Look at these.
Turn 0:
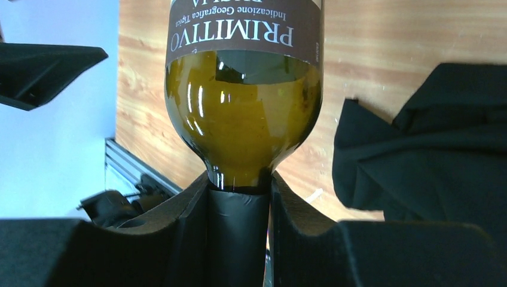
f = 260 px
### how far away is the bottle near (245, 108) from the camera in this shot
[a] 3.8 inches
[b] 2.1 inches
a

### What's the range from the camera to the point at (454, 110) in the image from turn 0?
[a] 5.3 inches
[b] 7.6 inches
b

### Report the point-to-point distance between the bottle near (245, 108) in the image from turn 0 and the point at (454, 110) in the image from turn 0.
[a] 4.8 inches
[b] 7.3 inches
b

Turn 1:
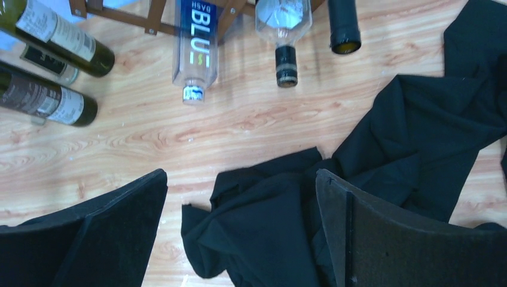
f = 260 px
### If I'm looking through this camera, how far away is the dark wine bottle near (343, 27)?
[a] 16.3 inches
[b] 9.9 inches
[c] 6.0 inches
b

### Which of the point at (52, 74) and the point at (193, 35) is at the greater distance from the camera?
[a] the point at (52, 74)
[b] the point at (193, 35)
a

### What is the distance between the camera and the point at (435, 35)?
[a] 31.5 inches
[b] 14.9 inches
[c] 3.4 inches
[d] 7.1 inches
b

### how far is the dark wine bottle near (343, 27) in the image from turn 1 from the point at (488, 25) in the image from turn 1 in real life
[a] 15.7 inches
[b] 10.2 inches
b

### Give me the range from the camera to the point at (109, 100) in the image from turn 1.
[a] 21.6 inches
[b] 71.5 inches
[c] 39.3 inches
a

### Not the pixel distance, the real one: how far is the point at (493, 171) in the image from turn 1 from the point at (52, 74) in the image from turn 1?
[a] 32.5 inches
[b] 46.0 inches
a

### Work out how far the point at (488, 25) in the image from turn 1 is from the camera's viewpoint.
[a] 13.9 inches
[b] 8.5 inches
a

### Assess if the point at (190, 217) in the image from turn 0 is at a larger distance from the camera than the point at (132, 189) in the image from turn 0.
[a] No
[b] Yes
a

